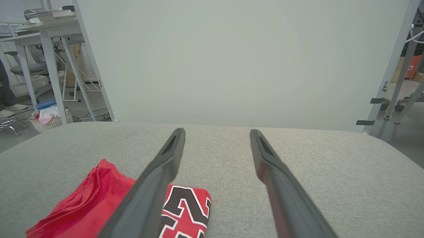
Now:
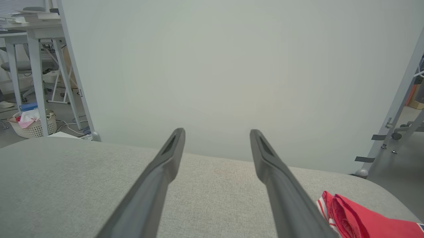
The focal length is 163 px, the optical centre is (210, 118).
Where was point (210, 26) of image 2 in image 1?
[217, 9]
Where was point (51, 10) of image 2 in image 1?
[63, 7]
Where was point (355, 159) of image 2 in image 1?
[356, 123]
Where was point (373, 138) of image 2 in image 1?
[371, 102]
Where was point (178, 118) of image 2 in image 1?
[191, 99]
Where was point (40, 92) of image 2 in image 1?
[57, 89]
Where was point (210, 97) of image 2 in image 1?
[220, 76]
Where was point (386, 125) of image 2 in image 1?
[383, 89]
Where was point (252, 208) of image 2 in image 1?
hidden
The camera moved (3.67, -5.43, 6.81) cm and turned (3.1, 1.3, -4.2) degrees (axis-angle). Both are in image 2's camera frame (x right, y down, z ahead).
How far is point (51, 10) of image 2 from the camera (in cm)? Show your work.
Same point in image 1: (63, 7)
Lens distortion: too large to triangulate
Depth by eye ≈ 69.2 cm
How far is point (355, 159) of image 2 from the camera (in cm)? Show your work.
Same point in image 1: (356, 123)
Lens distortion: too large to triangulate
Depth by eye ≈ 58.1 cm
